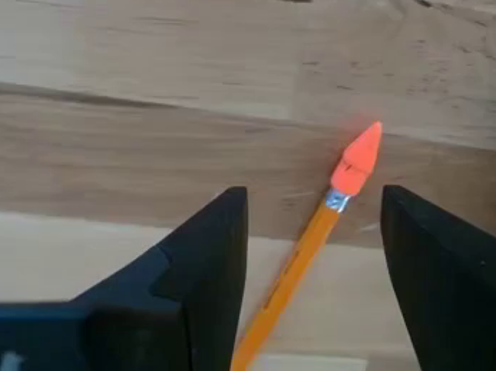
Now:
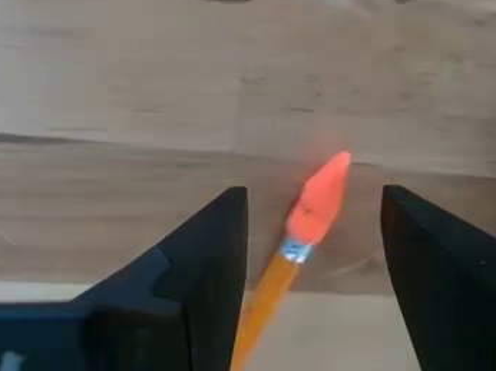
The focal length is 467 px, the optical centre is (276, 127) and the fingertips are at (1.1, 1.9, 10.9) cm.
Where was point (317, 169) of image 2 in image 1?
[357, 135]
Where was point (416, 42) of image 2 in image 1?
[435, 37]
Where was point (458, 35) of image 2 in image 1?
[466, 32]
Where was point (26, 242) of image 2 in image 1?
[122, 189]
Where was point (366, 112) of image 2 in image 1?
[395, 91]
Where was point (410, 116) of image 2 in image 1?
[430, 96]
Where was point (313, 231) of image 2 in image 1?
[352, 185]
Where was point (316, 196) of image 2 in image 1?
[355, 157]
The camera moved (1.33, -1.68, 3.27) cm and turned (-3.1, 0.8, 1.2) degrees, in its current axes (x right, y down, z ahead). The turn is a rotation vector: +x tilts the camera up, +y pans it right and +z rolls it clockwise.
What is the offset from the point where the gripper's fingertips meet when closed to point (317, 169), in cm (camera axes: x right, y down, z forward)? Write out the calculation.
Same point in image 1: (357, 135)
Lens distortion: small
Without the rotation = (357, 135) rotated by (3.1, -0.8, -1.2) degrees = (350, 108)
Parallax in y = 108 - 169 = -61 px
Pixels from centre = 108 - 127 = -19 px
Depth = (focal length * move down - pixels from centre * move ahead) / parallax = (467 * (-1.68) - (-19) * 3.27) / (-61) = (-784.56 - (-62.13)) / (-61) = -722.43 / (-61) = 11.8 cm
Right of the camera = (x - centre x) * depth / focal length = (317 - 276) * 11.8 / 467 = 1.0 cm
Down from the camera = (y - centre y) * depth / focal length = (169 - 127) * 11.8 / 467 = 1.1 cm
Offset = (right, down, depth) - fingertips = (1.0, 1.1, 11.8) - (1.1, 1.9, 10.9) = (-0.1, -0.8, 0.9) cm
Between the fingers? maybe
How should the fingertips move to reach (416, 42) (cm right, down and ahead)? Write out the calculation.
Same point in image 1: (435, 37)
Lens distortion: small
Without the rotation = (435, 37) rotated by (3.1, -0.8, -1.2) degrees = (427, 8)
Parallax in y = 8 - 42 = -34 px
Pixels from centre = 8 - 127 = -119 px
Depth = (focal length * move down - pixels from centre * move ahead) / parallax = (467 * (-1.68) - (-119) * 3.27) / (-34) = (-784.56 - (-389.13)) / (-34) = -395.43 / (-34) = 11.6 cm
Right of the camera = (x - centre x) * depth / focal length = (416 - 276) * 11.6 / 467 = 3.5 cm
Down from the camera = (y - centre y) * depth / focal length = (42 - 127) * 11.6 / 467 = -2.1 cm
Offset = (right, down, depth) - fingertips = (3.5, -2.1, 11.6) - (1.1, 1.9, 10.9) = (2.4, -4.0, 0.7) cm
Between the fingers? no
